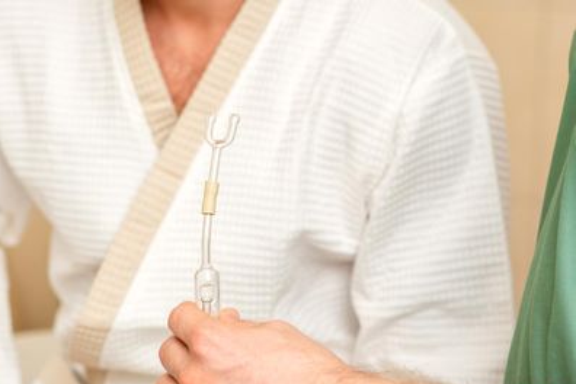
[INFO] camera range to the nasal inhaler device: 1.0 m
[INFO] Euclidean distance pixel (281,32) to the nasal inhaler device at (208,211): 0.3 m
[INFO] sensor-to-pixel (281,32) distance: 1.3 m
